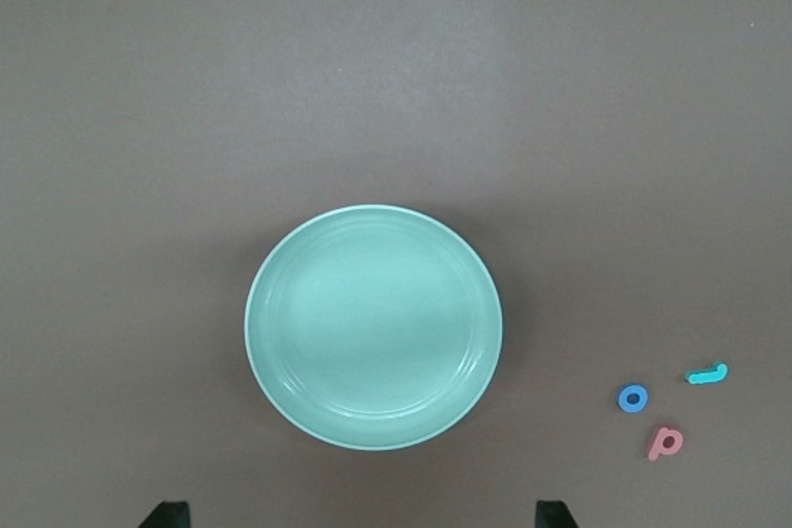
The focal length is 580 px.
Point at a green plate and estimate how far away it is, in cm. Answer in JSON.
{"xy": [374, 325], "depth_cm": 46.9}
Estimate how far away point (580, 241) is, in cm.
45.9
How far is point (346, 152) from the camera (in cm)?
43.8
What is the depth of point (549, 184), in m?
0.45
